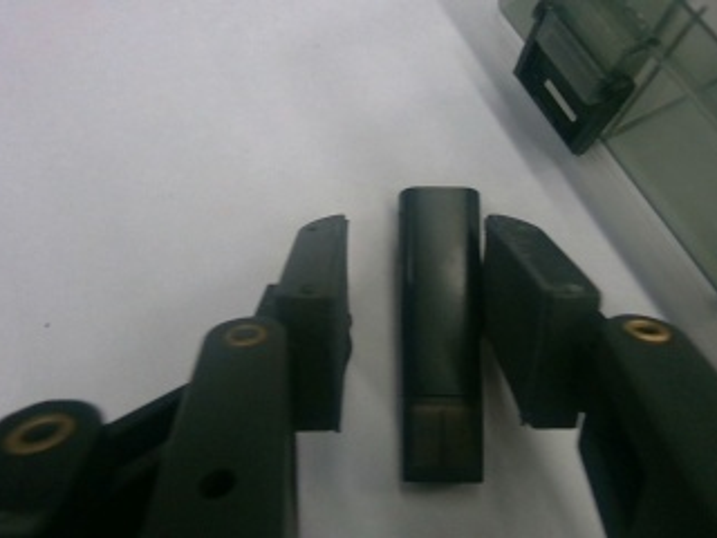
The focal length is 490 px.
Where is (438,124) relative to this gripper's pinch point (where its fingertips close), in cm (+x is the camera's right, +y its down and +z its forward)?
(0.6, -4.5, 1.0)

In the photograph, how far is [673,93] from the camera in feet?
0.28

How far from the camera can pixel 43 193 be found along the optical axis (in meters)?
0.12

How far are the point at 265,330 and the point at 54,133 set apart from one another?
93 millimetres

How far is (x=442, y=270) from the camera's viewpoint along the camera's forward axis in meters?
0.09

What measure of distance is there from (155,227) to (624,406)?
0.10 m

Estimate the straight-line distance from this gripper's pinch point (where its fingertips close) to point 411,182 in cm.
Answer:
3.0

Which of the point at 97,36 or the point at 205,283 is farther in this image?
the point at 97,36

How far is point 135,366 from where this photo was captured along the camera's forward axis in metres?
0.11

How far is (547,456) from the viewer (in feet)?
0.32

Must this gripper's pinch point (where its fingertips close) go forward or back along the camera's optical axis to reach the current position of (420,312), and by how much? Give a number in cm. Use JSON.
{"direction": "back", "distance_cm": 1.7}

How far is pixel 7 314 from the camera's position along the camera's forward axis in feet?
0.37

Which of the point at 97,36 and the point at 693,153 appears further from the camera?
the point at 97,36

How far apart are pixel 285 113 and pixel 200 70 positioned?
2.7 cm

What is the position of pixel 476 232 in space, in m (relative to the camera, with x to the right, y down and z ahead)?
(0.024, -0.007, 0.096)

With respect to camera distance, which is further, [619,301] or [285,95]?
[285,95]

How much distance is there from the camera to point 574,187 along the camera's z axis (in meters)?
0.11

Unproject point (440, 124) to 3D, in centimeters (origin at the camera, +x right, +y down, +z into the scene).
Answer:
(2.1, -3.6, 12.1)

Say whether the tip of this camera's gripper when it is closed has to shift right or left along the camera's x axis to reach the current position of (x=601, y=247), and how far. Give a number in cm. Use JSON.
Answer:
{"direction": "right", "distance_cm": 4.2}

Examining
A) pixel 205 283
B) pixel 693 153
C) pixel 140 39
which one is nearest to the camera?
pixel 693 153

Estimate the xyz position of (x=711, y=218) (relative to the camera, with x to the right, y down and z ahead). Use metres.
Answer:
(0.072, -0.010, 0.095)

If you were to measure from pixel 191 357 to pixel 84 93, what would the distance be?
0.08 meters

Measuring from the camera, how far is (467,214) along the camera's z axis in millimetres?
96

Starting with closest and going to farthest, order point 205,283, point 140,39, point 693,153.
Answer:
point 693,153
point 205,283
point 140,39

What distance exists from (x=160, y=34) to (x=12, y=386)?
95 mm

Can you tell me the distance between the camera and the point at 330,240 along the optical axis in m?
0.09

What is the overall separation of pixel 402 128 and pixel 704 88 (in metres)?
0.06
